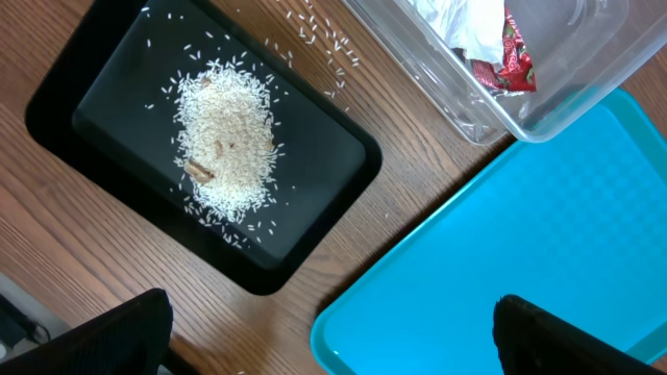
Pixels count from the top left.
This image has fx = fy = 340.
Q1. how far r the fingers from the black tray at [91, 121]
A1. 34.2 cm.

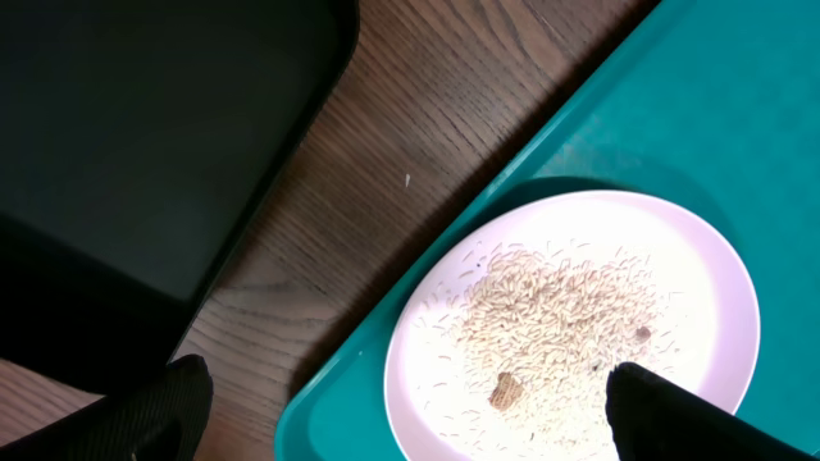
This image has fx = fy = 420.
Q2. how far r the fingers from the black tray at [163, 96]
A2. 15.6 cm.

